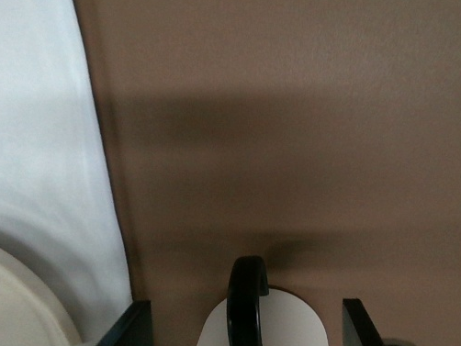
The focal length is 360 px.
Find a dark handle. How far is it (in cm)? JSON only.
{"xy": [246, 306], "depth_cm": 17.1}
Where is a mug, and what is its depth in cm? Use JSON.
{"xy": [282, 342], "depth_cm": 19.2}
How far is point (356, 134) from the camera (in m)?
0.214
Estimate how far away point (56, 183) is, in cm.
22.8
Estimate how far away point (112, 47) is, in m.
0.208
